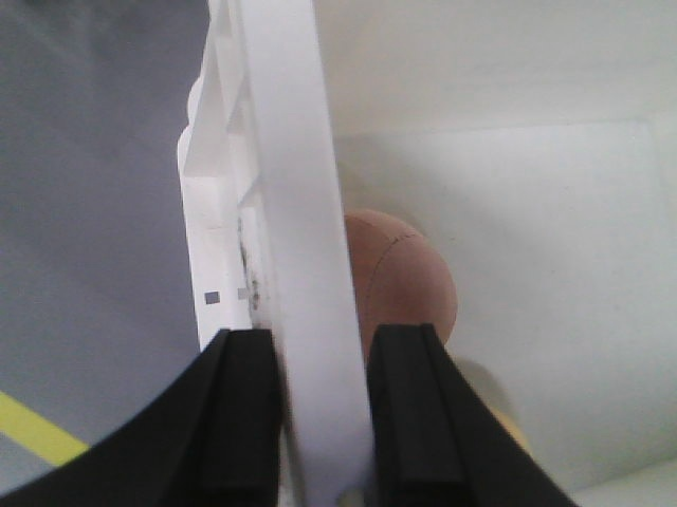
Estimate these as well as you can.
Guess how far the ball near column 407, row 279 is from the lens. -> The depth is 23 centimeters.
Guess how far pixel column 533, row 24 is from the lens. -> The depth is 25 centimeters.
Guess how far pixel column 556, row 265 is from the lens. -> The depth is 40 centimeters.
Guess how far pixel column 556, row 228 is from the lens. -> The depth is 40 centimeters.
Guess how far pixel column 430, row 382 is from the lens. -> The depth is 9 centimeters.
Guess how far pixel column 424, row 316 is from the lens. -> The depth is 23 centimeters.
